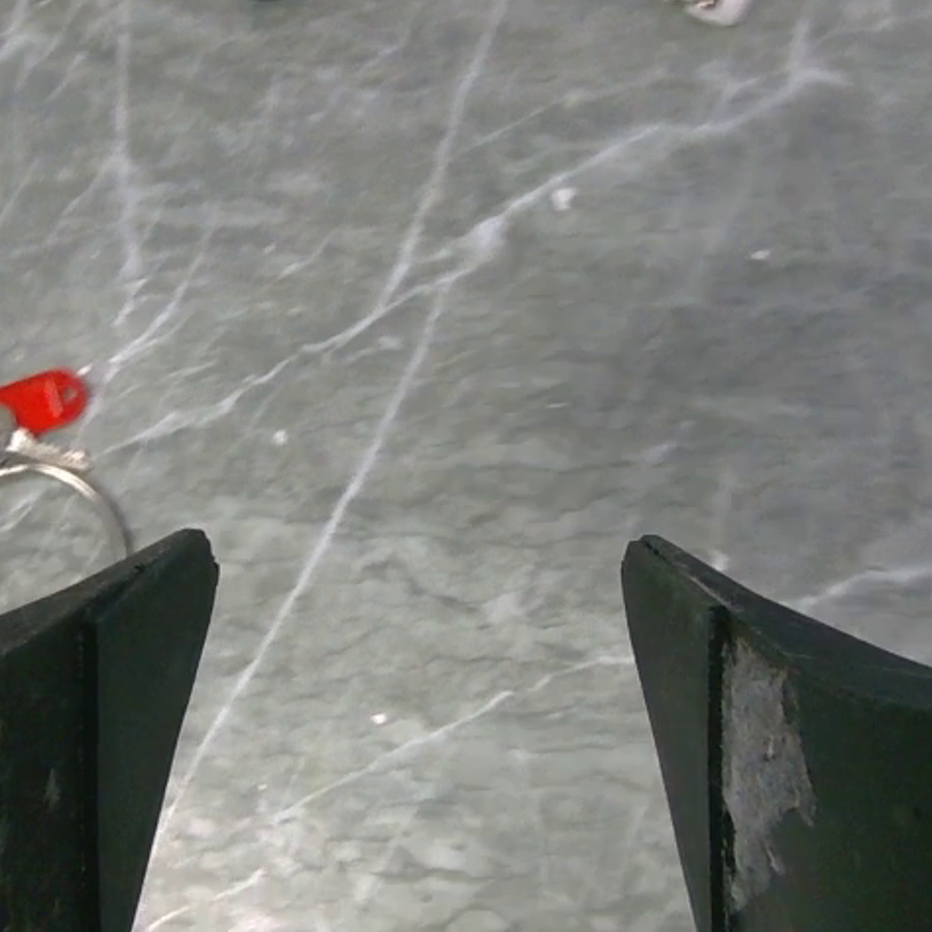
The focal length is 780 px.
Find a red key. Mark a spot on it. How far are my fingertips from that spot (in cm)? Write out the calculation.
Where the fingertips would meet: at (431, 542), depth ~ 14.9 cm
Red key: at (50, 400), depth ~ 29.8 cm
Ahead = object depth - fingertip depth = 29.8 - 14.9 = 14.9 cm
Right of the fingertips ~ -15.1 cm
Down from the fingertips ~ -3.8 cm
Total distance = sqrt(ahead**2 + right**2 + down**2) = sqrt(14.9**2 + (-15.1)**2 + (-3.8)**2) = 21.6 cm
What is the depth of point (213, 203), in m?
0.308
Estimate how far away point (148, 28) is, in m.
0.322
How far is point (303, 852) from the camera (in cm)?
26.7
